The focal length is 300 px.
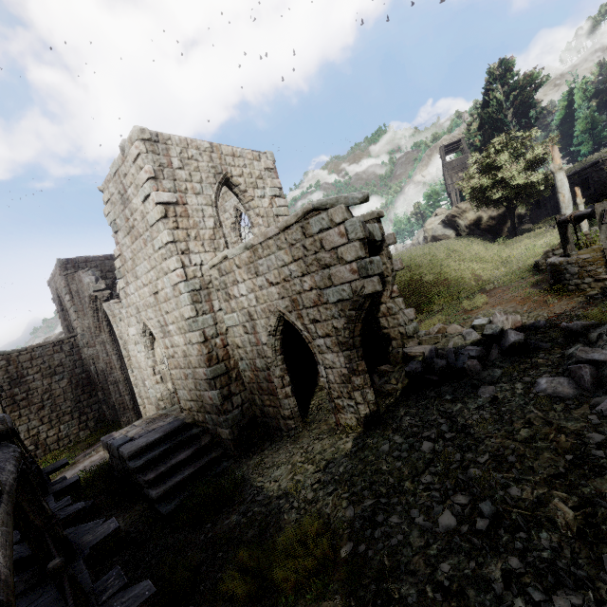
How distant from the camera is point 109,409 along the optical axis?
18.6m

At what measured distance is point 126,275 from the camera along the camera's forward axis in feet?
41.4

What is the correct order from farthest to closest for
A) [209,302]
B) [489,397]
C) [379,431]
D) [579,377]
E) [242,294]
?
[209,302]
[242,294]
[379,431]
[489,397]
[579,377]

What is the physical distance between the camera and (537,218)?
88.0 feet

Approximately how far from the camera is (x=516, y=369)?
643 centimetres

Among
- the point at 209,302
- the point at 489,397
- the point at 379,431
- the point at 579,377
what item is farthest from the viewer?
the point at 209,302

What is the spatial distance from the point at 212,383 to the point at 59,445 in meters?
14.9

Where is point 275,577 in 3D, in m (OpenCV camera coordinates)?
(-0.41, 4.00, 4.44)

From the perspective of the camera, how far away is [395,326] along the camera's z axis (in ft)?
32.5

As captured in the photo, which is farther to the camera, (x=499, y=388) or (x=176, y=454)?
(x=176, y=454)

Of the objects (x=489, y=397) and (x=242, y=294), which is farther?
(x=242, y=294)

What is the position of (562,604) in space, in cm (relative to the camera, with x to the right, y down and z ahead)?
(246, 286, 288)

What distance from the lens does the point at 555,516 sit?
3.64 meters

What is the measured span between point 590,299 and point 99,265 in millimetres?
23804

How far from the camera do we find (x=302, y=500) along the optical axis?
6086mm

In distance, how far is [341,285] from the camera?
7.05 metres

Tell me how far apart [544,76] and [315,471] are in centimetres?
4779

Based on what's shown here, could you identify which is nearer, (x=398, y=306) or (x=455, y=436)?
(x=455, y=436)

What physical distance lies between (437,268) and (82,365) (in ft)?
72.1

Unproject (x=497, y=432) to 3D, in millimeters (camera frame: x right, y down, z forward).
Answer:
(3358, 2225, 5254)

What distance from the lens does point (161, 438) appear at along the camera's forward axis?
10.4 meters

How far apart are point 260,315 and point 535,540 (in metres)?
7.39

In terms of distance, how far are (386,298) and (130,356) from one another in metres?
12.4
